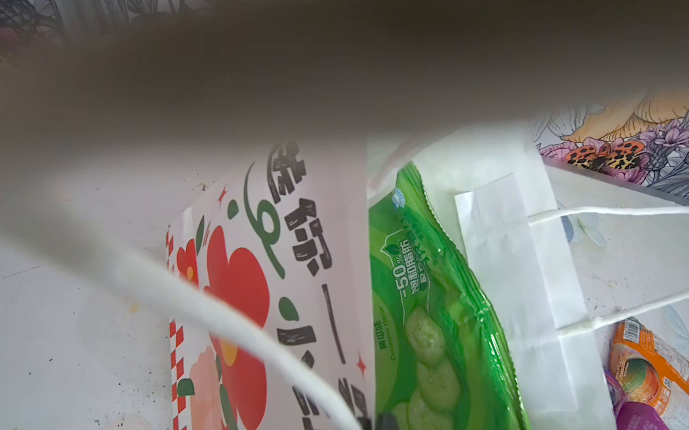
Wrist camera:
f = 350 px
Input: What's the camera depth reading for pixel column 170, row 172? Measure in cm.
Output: 44.2 centimeters
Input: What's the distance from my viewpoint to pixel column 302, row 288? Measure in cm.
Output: 12.5 centimeters
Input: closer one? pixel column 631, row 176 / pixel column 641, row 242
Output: pixel column 641, row 242
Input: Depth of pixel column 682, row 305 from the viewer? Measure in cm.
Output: 53.9 centimeters
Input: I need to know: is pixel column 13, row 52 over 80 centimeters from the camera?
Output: no
